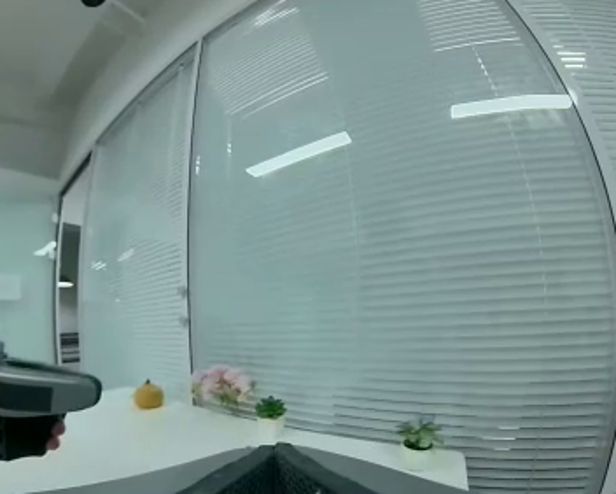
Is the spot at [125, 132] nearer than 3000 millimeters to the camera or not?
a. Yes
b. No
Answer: a.
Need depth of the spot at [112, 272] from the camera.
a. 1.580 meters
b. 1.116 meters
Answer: b.
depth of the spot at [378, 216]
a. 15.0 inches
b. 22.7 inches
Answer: b.
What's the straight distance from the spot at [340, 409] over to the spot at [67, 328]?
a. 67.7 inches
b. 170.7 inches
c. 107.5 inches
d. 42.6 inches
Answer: c.
